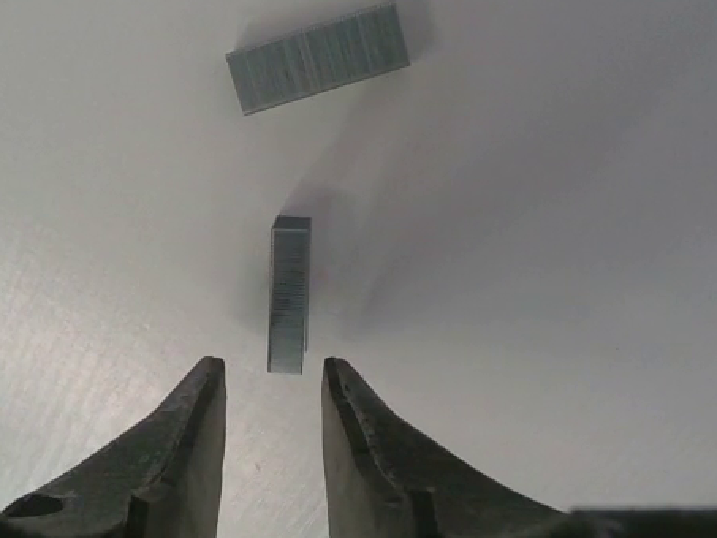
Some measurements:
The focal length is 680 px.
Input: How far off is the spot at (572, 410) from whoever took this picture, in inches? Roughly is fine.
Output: It's roughly 7 inches from the lens.
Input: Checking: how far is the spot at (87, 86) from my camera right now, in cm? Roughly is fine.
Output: About 14 centimeters from the camera.
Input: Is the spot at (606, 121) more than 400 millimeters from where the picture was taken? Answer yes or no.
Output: no
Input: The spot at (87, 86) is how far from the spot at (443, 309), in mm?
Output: It's about 92 millimeters.
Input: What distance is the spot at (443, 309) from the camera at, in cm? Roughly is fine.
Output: About 16 centimeters.
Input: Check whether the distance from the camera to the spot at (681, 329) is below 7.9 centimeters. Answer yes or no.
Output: no
